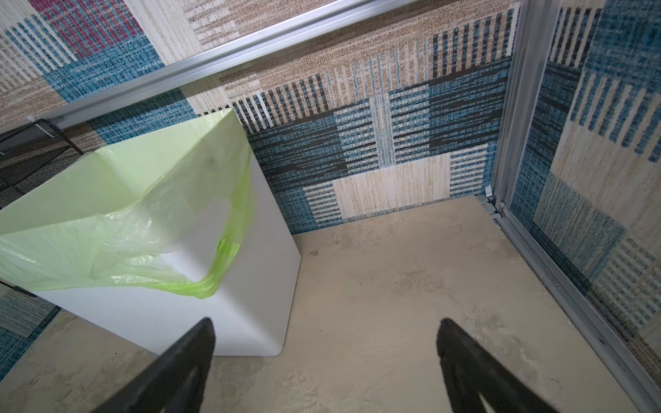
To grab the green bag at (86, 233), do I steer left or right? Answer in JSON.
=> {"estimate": "left"}
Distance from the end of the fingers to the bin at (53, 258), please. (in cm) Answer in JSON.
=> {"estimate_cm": 30.4}
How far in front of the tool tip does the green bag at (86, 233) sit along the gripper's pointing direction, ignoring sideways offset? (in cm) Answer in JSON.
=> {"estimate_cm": 10.9}
